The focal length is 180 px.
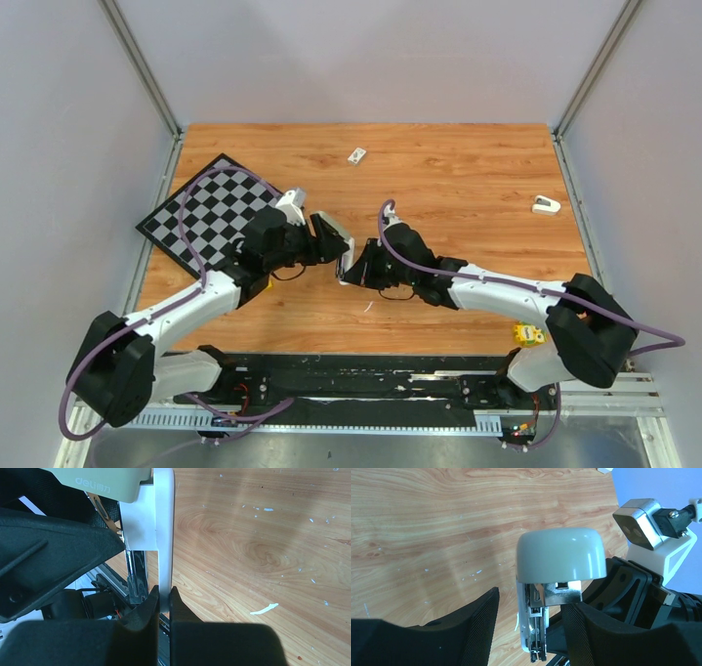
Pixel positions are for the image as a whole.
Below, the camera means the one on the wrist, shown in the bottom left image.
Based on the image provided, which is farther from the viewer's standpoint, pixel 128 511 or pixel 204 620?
pixel 204 620

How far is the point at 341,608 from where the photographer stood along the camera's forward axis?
14.9 centimetres

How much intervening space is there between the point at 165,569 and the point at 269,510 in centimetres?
13.4

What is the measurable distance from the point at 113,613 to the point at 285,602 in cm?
37.8

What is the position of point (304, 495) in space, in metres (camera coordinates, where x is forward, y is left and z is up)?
(0.156, -0.115, 0.062)

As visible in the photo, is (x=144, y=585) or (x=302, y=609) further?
(x=302, y=609)

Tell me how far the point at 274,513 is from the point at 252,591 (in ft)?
0.284

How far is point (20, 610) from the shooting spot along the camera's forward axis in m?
0.099

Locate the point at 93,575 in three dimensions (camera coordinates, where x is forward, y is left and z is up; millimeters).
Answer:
(535, 243, -29)

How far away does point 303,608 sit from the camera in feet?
0.552

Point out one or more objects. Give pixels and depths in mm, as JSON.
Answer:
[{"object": "small grey-silver hinged stapler", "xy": [164, 530], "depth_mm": 95}]

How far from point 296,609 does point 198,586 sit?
12.0 cm

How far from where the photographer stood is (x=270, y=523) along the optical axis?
0.583ft

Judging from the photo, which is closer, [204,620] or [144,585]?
[144,585]

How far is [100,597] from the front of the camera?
1.369ft

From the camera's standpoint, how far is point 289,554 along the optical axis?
0.170 metres

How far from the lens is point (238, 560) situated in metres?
0.209

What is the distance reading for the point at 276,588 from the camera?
183 mm
